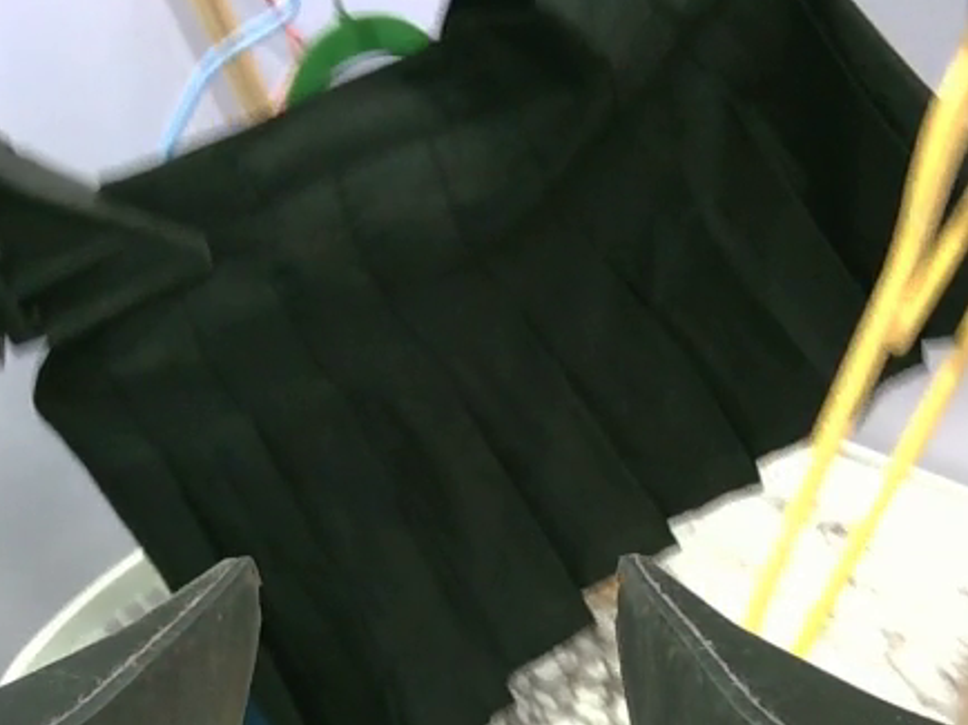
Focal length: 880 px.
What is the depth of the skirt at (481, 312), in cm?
39.3
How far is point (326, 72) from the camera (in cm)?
52.1
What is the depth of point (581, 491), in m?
0.465
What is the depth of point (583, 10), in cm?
34.2
